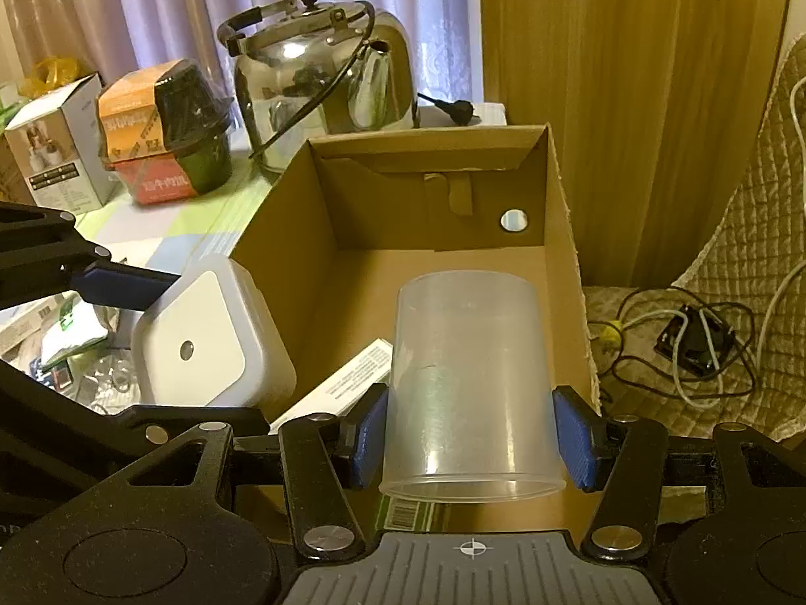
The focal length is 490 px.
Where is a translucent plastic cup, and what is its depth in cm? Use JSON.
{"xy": [471, 433], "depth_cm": 11.9}
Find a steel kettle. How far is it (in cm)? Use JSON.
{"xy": [318, 68], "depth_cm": 46.8}
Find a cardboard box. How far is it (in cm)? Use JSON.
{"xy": [365, 213], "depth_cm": 45.3}
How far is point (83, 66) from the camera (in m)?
1.274
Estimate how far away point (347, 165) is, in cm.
41.5
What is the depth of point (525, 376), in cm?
13.3
